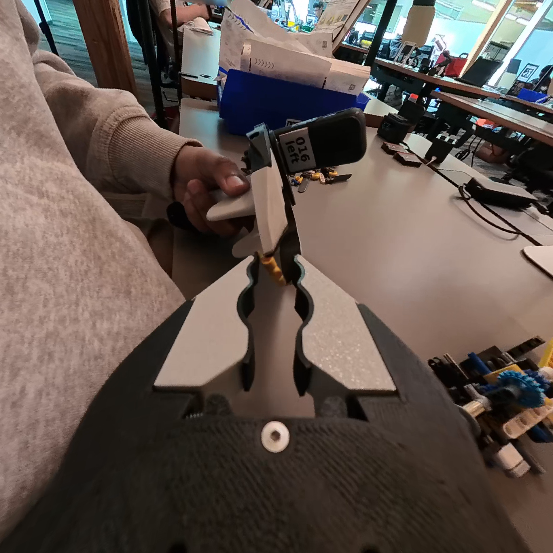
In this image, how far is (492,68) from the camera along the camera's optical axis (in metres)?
2.557

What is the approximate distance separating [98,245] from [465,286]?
1.231ft

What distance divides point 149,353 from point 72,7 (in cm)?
658.1

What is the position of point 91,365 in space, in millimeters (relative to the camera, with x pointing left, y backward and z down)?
(84, -106, 41)

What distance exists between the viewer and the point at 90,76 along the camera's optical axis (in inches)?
97.08

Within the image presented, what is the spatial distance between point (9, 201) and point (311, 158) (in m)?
0.226

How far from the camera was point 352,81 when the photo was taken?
0.432 m

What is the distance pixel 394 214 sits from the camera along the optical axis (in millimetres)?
381

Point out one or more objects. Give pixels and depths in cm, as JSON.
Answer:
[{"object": "blue bin", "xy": [284, 101], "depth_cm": 44.2}, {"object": "grey table", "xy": [404, 254], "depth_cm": 31.2}]

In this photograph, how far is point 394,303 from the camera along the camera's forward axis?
0.814 ft

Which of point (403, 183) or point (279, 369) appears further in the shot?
point (403, 183)

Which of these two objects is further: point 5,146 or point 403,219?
point 403,219

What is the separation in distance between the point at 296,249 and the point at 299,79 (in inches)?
16.87

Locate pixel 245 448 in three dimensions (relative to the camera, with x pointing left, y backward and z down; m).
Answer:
(0.006, -0.048, 0.036)

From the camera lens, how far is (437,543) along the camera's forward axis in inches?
1.47

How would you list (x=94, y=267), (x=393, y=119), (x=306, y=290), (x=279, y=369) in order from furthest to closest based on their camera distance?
1. (x=393, y=119)
2. (x=279, y=369)
3. (x=94, y=267)
4. (x=306, y=290)

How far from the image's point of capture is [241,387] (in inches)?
2.92

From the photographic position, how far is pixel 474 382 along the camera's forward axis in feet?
0.610
